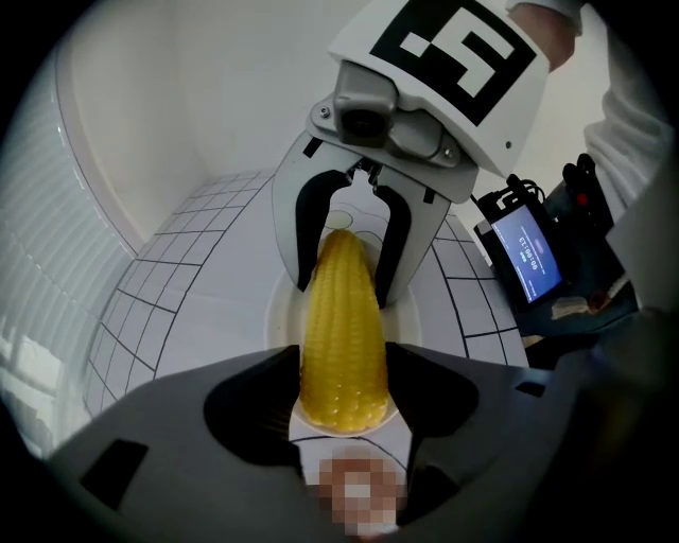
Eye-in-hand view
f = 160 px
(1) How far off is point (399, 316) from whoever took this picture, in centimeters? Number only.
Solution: 12.8
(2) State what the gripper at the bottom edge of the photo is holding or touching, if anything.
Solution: It is holding a yellow ear of corn between its black-padded jaws.
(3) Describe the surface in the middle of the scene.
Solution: White with a dark grid pattern
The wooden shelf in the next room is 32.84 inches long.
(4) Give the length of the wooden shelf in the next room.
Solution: 32.84 inches
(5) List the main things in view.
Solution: An ear of corn, a white plate, a second gripper with a black-and-white square marker, a grid-patterned surface, a lit screen showing a timer, window blinds and part of a person in white sleeves.
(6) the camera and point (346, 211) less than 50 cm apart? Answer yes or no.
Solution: yes
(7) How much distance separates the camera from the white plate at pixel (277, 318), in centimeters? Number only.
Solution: 12.1
